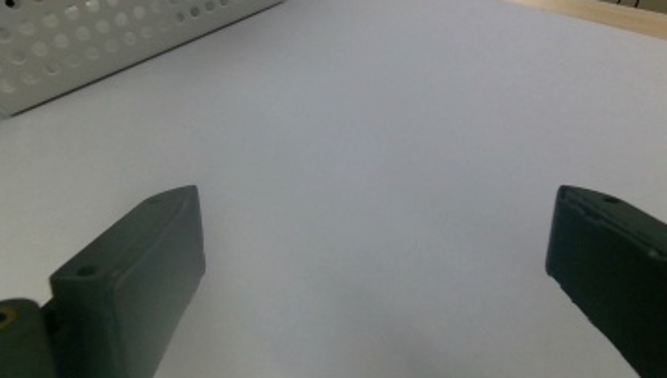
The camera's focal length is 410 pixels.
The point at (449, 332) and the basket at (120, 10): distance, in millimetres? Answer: 317
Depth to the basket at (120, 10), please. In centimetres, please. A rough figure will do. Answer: 30
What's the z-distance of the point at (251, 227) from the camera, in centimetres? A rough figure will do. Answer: 20
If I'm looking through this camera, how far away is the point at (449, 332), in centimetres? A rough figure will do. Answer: 16
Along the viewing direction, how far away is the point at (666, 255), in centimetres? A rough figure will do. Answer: 7
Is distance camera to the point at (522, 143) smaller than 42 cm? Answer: yep
